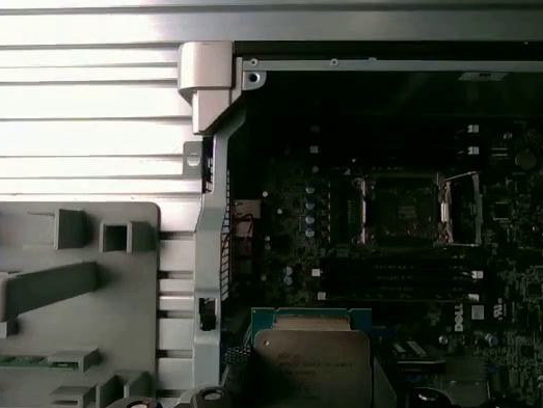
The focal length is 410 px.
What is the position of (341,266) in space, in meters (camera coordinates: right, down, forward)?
(0.066, 0.059, 0.388)

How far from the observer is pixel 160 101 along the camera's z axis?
43.4 cm

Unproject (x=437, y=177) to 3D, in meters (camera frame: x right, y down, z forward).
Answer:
(0.159, -0.026, 0.388)

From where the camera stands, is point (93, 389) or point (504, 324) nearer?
point (504, 324)

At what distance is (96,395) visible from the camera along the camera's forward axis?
41.1cm

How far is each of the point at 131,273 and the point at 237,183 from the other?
0.145 m

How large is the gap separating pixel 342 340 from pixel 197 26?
386mm

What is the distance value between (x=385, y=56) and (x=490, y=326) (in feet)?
0.921

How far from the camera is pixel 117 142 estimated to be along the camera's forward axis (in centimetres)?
43.5

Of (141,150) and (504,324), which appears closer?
(504,324)

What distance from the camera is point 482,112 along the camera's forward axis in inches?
14.92

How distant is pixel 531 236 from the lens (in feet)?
1.252

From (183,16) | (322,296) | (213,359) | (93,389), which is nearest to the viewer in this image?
(213,359)

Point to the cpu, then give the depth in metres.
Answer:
[308,381], 0.148 metres

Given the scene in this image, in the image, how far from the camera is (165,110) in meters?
0.433

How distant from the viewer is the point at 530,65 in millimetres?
243

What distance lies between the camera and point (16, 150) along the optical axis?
442 mm

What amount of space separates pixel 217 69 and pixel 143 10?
0.805ft
